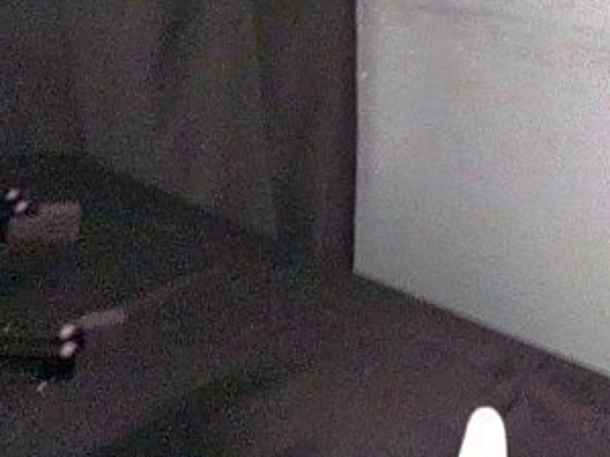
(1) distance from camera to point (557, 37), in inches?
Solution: roughly 31 inches
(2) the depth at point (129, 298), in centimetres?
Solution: roughly 61 centimetres
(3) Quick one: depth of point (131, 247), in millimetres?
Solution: roughly 690 millimetres
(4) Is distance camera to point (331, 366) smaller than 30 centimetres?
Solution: no
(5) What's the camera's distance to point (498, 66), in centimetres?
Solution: roughly 84 centimetres
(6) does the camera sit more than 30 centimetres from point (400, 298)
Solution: yes
